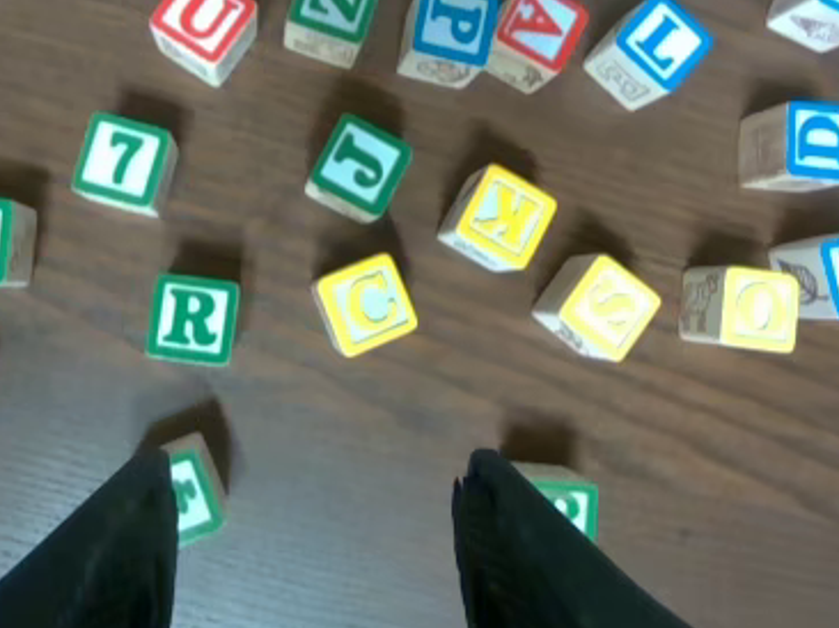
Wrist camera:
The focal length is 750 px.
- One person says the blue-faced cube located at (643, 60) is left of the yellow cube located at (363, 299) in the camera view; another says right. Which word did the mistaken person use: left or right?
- Left
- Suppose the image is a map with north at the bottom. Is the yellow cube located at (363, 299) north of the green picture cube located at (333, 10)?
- Yes
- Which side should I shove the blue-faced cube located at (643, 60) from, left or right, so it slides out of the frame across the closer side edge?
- Left
